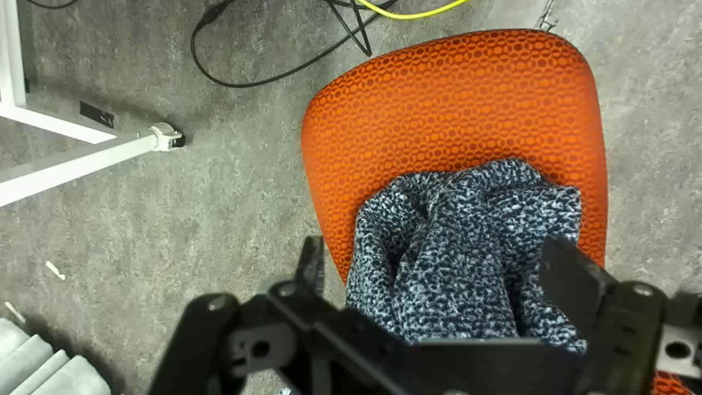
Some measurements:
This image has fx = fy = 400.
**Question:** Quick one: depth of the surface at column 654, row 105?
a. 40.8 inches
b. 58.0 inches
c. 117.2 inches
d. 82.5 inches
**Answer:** a

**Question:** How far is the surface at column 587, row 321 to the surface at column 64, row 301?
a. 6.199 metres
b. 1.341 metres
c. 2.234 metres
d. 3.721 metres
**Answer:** c

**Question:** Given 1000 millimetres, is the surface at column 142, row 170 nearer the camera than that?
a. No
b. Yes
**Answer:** a

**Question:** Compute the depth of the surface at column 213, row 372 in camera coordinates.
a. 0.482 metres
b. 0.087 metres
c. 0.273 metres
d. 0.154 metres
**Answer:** b

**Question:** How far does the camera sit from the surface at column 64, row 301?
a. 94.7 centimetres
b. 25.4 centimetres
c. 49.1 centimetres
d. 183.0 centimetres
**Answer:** d

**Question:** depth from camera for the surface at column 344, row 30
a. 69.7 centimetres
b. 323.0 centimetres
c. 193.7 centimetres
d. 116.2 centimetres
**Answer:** d

